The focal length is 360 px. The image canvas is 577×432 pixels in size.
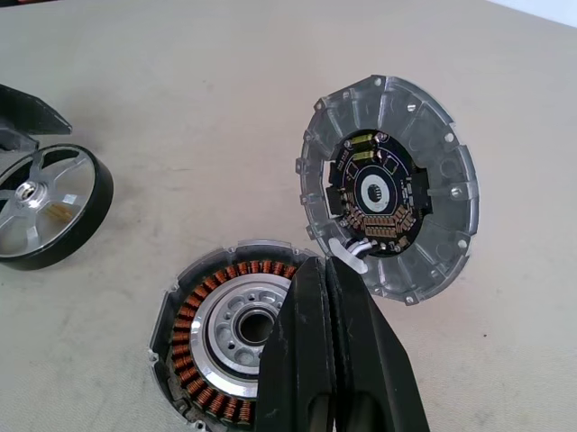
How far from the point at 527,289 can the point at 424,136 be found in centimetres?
13.6

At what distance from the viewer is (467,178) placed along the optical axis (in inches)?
4.16

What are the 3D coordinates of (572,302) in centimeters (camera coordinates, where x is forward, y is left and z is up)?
(18.7, -15.4, -4.6)

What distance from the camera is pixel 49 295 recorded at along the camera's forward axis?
0.192 m

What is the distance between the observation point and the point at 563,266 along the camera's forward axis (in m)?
0.204

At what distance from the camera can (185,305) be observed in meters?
0.168

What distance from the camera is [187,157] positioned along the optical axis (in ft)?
0.929

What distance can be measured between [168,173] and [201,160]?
0.092 ft

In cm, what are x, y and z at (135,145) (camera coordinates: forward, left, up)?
(29.5, 12.4, 6.0)

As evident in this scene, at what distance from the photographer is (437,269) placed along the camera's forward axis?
0.120 metres

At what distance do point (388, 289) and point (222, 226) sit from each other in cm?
12.1

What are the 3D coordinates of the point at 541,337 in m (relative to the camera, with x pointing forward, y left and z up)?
(0.173, -0.127, -0.060)

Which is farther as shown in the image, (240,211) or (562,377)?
(240,211)

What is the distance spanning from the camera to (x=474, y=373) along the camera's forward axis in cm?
16.1

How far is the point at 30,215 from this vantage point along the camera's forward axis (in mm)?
213

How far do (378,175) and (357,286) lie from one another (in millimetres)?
70

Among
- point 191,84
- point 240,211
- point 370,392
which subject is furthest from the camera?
point 191,84

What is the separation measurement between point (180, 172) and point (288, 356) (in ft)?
0.744

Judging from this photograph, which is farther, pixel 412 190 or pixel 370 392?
pixel 412 190

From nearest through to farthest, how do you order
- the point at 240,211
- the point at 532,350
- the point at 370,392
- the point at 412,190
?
the point at 370,392
the point at 412,190
the point at 532,350
the point at 240,211

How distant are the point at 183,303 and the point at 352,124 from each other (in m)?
0.113

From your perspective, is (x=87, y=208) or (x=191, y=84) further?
(x=191, y=84)

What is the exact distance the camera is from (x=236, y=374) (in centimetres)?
14.4
